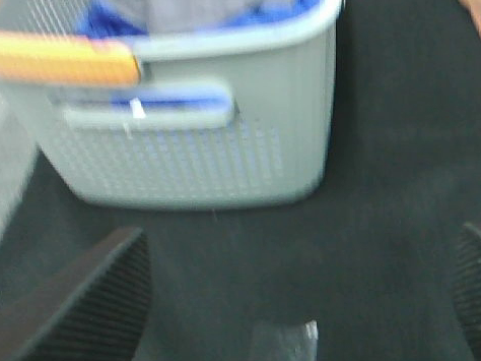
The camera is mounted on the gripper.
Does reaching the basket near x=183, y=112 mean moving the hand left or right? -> Easy: left.
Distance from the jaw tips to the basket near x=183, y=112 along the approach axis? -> Roughly 0.212 m.
